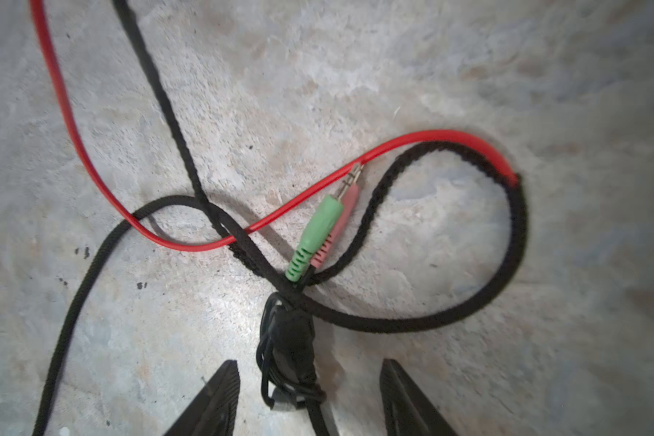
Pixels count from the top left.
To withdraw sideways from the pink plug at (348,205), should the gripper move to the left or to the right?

left

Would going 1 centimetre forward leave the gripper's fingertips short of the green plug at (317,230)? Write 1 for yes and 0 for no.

1

